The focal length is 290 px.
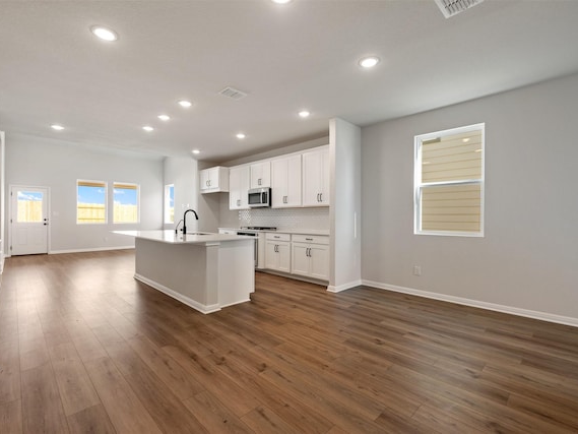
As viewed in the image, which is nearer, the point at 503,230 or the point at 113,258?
the point at 503,230

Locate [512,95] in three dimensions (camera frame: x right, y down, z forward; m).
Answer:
(2.62, -1.43, 3.41)

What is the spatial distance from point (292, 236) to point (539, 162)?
3.55m

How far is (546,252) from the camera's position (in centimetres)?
320

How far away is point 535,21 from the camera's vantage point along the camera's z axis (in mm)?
2210

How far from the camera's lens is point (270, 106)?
3.93 m

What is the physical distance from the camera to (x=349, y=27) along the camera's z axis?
2294 millimetres

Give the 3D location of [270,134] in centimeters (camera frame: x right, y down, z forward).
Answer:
(-34, -152, 532)

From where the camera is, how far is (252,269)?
158 inches

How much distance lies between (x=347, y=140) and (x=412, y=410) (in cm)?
372

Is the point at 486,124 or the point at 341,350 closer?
the point at 341,350

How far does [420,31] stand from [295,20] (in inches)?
40.0

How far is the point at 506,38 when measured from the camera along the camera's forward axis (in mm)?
2405

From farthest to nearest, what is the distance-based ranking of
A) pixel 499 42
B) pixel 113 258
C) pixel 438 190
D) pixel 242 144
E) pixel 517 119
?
1. pixel 113 258
2. pixel 242 144
3. pixel 438 190
4. pixel 517 119
5. pixel 499 42

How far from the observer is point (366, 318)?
325 centimetres

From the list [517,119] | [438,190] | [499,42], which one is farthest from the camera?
[438,190]

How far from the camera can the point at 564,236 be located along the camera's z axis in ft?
10.2

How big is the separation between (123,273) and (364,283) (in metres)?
4.48

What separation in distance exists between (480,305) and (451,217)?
3.85 feet

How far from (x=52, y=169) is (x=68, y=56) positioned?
22.6ft

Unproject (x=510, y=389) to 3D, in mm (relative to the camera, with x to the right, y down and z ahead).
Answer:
(1485, 1158, 1947)

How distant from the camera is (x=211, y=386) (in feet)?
6.37

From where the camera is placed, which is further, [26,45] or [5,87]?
[5,87]
